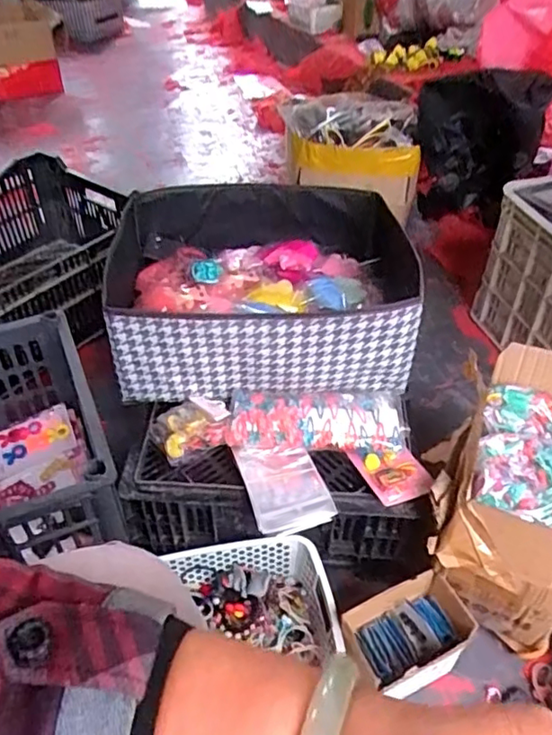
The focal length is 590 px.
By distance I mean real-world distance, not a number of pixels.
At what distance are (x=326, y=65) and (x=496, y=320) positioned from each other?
138.4 centimetres

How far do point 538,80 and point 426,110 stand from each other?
0.763 feet

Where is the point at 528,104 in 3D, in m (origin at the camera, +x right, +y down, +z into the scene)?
(0.549, -0.573, 1.277)

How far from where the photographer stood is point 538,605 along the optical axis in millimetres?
676

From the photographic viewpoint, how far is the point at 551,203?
1.082 meters

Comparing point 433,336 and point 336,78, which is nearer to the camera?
point 433,336

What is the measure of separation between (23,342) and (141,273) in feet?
0.678

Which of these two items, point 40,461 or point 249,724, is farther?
point 40,461

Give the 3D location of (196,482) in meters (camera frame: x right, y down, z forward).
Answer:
(-0.102, 0.149, 0.754)

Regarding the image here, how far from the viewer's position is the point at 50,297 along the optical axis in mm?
1190

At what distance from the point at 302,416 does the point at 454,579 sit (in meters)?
0.275

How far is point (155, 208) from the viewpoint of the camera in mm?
940

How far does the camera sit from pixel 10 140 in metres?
2.533

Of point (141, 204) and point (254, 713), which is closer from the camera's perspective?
point (254, 713)

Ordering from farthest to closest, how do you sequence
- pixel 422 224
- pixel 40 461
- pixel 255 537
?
1. pixel 422 224
2. pixel 40 461
3. pixel 255 537

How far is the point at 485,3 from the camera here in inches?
81.78

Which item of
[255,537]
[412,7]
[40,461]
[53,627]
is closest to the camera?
[53,627]

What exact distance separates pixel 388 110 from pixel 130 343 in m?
0.943

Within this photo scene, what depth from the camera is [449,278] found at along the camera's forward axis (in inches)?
55.54

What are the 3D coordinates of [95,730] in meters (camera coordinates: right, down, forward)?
(-0.072, 0.145, 0.235)

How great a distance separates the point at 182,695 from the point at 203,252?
0.776 metres

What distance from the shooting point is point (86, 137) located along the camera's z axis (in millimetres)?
2108

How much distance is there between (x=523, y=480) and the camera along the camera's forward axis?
0.733 metres
